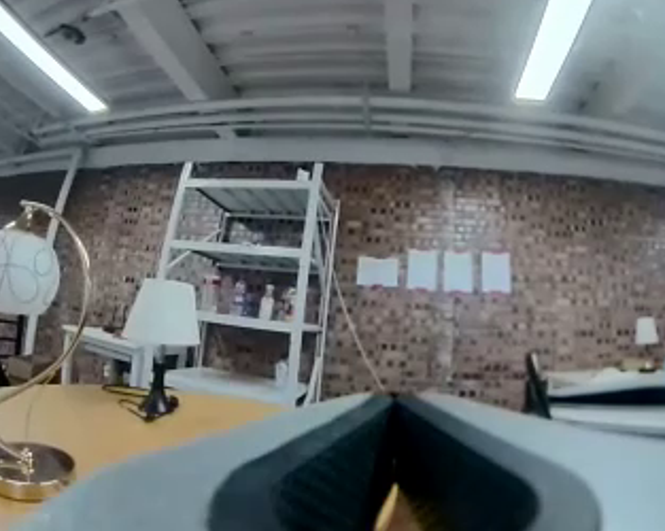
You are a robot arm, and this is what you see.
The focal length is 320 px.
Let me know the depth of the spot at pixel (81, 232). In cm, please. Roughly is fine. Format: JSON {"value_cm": 261}
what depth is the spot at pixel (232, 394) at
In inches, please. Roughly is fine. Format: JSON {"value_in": 61}
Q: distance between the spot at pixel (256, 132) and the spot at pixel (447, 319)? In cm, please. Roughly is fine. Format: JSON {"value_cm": 206}
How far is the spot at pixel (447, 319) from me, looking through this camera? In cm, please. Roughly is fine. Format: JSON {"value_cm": 196}
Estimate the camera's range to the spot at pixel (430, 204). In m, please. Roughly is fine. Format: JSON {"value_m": 2.13}
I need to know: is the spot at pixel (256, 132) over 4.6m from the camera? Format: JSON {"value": false}
